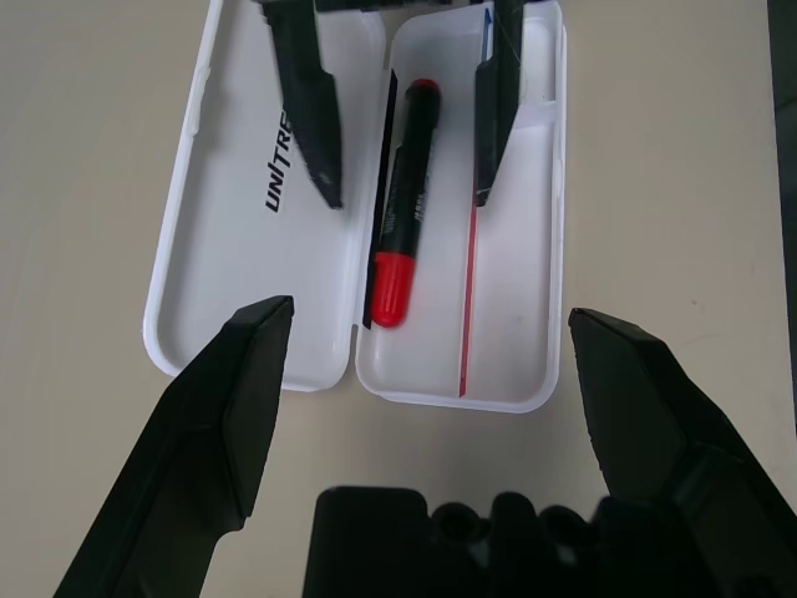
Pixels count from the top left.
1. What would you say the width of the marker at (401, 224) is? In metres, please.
0.02 metres
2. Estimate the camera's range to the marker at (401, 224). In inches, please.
9 inches
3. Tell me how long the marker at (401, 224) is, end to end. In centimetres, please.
12 centimetres
